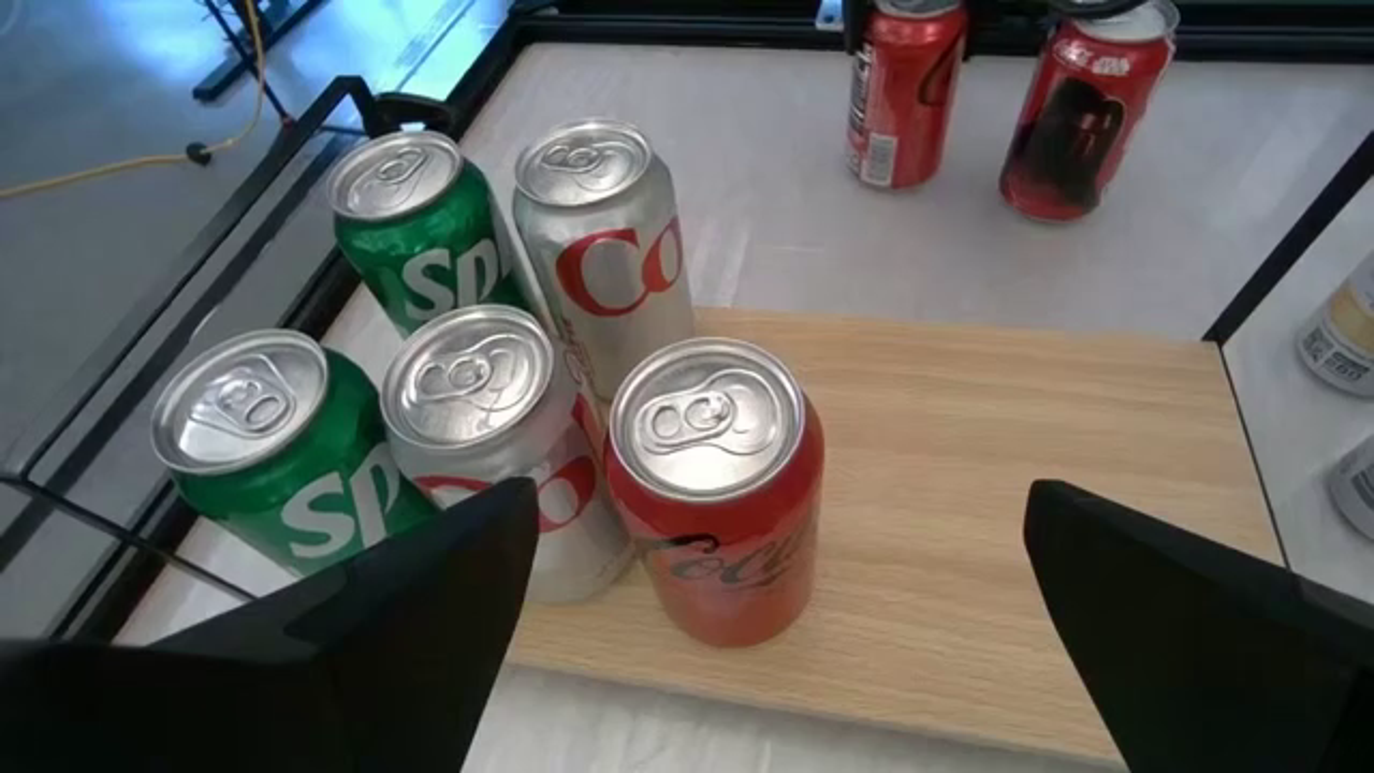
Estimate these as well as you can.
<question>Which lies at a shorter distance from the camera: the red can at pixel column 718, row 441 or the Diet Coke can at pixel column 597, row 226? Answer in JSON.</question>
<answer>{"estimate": "red can"}</answer>
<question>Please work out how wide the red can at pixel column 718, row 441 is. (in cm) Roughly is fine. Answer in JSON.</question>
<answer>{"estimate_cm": 6}</answer>
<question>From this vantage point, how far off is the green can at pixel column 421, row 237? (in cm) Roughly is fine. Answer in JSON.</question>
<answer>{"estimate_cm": 27}</answer>
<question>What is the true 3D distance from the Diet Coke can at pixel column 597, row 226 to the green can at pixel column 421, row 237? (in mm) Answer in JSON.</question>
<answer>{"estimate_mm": 71}</answer>
